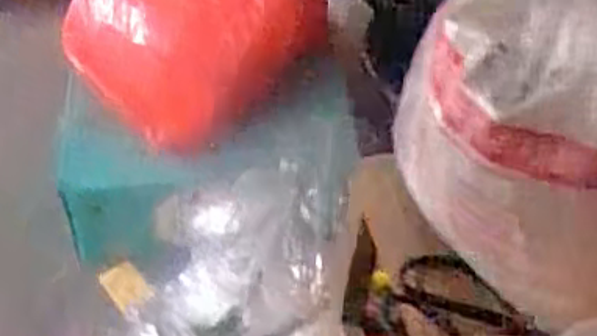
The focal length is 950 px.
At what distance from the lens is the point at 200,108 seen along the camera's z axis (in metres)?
1.163

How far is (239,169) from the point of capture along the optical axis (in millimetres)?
1162

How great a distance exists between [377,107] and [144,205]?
34.4 cm

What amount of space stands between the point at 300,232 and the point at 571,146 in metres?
0.594

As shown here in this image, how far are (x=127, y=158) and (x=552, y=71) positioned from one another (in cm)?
72.0

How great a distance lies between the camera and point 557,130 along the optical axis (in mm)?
627

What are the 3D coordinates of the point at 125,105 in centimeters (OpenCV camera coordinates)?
(-22.4, -8.1, 122.1)

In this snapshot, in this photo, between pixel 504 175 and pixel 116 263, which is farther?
pixel 116 263

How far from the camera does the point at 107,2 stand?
120.3 cm

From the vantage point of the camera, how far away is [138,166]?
1.220m

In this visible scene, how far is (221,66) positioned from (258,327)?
330mm

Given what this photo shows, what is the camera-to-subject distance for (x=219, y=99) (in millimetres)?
1158

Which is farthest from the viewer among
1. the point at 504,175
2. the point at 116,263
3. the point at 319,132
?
the point at 116,263

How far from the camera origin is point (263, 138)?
45.18 inches

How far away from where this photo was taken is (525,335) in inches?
29.16

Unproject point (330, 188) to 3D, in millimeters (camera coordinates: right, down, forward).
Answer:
(38, 24, 1158)

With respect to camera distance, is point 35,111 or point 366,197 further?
point 35,111

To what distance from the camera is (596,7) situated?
0.604 m

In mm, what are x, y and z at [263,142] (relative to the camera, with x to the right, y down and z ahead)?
(-43, -30, 1155)

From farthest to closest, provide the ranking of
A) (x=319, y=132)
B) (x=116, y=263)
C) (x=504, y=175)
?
(x=116, y=263) → (x=319, y=132) → (x=504, y=175)

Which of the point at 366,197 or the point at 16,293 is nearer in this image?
the point at 366,197

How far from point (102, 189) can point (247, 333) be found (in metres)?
0.269

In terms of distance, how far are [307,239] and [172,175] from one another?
7.48 inches
